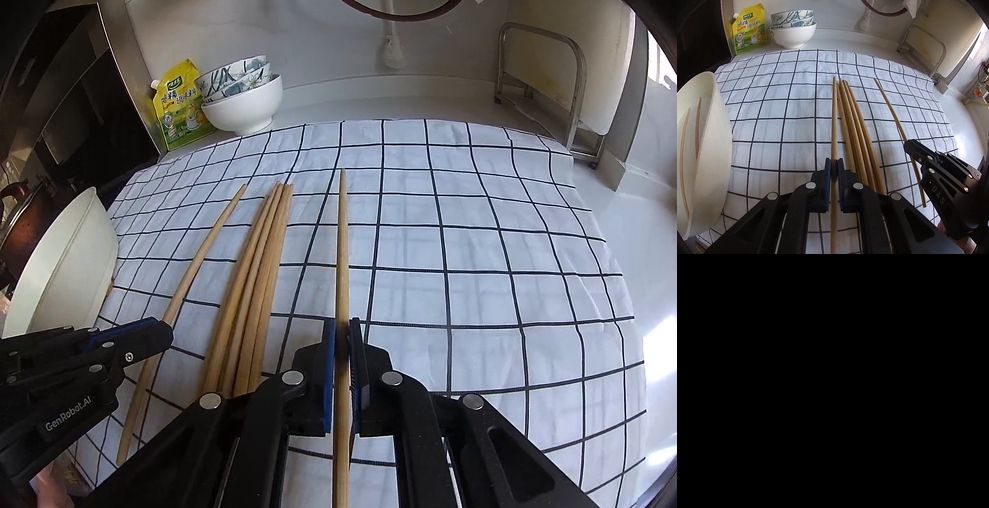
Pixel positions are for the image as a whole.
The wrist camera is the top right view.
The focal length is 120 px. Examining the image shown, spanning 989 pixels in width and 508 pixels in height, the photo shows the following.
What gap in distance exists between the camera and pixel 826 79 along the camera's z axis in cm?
23.2

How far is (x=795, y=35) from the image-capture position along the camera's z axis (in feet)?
0.79

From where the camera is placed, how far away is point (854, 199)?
67mm

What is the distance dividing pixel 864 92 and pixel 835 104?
0.07m

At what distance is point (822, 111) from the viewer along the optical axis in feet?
0.62

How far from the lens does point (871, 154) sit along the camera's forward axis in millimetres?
154

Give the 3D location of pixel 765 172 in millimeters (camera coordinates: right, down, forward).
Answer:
(-86, 57, 132)

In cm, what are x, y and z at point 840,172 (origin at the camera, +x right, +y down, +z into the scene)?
(0.6, 3.7, 9.5)

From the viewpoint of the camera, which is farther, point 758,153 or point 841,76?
point 841,76

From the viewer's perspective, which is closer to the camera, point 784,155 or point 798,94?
point 784,155

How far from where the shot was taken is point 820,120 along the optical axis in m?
0.18

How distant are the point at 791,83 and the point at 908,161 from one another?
0.25 metres

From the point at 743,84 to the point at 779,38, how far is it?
155 mm

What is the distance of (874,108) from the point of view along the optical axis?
8.22 inches

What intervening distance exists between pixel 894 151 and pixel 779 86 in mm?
230

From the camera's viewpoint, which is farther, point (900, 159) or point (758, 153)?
point (900, 159)

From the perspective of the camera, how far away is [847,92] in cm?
21.2

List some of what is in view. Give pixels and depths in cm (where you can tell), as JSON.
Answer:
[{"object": "yellow seasoning pouch", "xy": [751, 28]}, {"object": "metal rack", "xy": [944, 50]}, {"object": "white holder", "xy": [703, 148]}, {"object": "checked cloth", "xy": [778, 108], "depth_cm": 18.2}]
